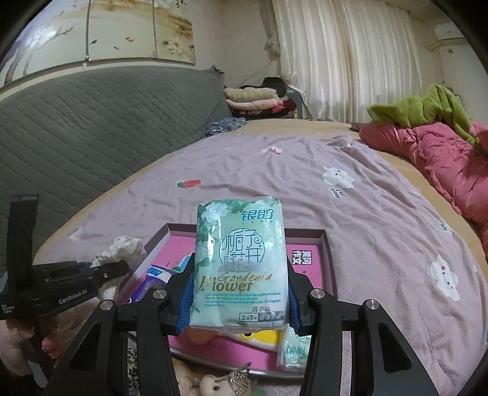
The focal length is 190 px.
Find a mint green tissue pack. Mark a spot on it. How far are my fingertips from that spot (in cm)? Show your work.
Where the fingertips would meet: at (242, 260), depth ~ 12.9 cm
Mint green tissue pack: at (241, 267), depth ~ 9.1 cm
Ahead = object depth - fingertip depth = 9.1 - 12.9 = -3.8 cm
Right of the fingertips ~ -0.1 cm
Down from the fingertips ~ -0.7 cm
Total distance = sqrt(ahead**2 + right**2 + down**2) = sqrt((-3.8)**2 + (-0.1)**2 + (-0.7)**2) = 3.9 cm
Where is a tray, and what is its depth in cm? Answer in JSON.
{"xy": [307, 246], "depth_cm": 29.8}
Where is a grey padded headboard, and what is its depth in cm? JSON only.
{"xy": [109, 122], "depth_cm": 59.2}
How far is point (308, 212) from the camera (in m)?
0.361
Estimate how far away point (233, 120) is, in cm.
143.9
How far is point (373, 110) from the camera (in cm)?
64.6
